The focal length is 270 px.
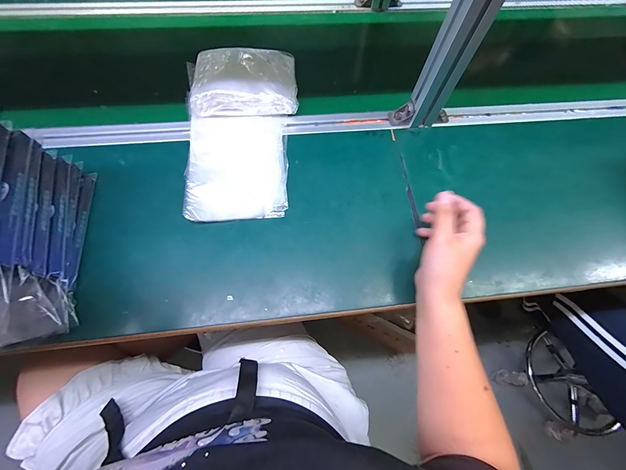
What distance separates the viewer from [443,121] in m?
0.475

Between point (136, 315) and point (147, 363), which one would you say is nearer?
point (136, 315)

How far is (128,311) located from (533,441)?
129.5 centimetres

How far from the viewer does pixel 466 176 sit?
0.437 metres

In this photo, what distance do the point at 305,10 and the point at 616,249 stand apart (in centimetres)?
73.1

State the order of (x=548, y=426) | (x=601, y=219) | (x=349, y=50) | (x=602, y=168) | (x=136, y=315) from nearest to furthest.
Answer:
1. (x=136, y=315)
2. (x=601, y=219)
3. (x=602, y=168)
4. (x=349, y=50)
5. (x=548, y=426)

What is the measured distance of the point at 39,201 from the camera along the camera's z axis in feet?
1.041

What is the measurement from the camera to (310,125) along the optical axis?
18.47 inches

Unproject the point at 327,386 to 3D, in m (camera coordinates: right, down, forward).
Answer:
(0.023, 0.240, 0.424)

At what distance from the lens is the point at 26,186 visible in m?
0.305

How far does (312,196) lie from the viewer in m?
0.406

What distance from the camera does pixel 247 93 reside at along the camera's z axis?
16.72 inches

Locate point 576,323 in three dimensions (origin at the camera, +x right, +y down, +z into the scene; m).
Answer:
(0.609, 0.205, 0.619)

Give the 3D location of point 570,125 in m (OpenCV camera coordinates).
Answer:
(0.474, -0.201, 0.492)

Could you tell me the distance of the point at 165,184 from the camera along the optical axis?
0.417 meters

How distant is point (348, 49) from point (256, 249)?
603mm

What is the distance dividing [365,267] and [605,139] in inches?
20.77

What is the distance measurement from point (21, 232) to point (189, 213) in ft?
0.542

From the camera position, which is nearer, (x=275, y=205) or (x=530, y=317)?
(x=275, y=205)

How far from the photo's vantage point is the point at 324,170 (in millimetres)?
425

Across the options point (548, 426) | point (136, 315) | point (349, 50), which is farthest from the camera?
point (548, 426)

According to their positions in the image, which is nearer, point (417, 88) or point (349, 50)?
point (417, 88)

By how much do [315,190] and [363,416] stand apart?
1.173 feet
